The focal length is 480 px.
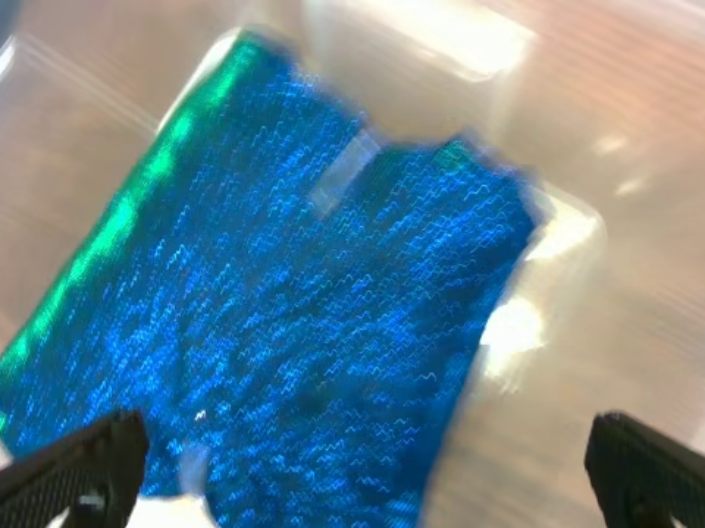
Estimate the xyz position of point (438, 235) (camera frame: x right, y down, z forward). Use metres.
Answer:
(0.039, -0.013, 0.214)

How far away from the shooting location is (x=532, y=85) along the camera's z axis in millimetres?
269

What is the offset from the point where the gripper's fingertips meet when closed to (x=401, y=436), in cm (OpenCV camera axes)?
(2.0, 4.3, 11.7)

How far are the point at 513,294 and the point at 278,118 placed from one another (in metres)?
0.15

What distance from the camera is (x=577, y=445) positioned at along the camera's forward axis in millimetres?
236

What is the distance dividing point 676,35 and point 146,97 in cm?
31.3

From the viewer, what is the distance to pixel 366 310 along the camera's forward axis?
21.9 centimetres

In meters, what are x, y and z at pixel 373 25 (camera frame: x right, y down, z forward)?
(0.013, -0.143, 0.284)

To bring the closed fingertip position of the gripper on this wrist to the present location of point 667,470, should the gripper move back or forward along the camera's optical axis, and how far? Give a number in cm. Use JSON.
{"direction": "back", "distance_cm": 2.6}

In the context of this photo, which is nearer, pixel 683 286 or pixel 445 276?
pixel 445 276

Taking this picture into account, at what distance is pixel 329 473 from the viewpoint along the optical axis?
0.21 metres

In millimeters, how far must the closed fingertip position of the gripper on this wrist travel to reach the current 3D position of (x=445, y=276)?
128

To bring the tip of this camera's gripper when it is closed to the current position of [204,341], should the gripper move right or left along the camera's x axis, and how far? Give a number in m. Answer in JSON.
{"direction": "left", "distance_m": 0.072}

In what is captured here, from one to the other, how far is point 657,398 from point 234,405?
210mm

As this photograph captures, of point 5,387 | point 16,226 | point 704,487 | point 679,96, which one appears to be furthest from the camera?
point 16,226

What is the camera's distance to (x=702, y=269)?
244 mm

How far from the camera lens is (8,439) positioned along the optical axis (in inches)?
9.09

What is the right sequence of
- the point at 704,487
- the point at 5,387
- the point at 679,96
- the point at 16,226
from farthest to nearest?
the point at 16,226
the point at 679,96
the point at 5,387
the point at 704,487

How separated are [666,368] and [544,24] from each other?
0.670 ft

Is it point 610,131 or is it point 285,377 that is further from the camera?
point 610,131

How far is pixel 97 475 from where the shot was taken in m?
0.08

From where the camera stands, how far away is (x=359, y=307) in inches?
8.66

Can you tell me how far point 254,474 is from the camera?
21.9cm

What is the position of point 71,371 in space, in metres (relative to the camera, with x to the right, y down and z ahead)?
(-0.136, 0.052, 0.233)

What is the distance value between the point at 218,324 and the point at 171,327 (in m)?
0.02

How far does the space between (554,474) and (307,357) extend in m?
0.14
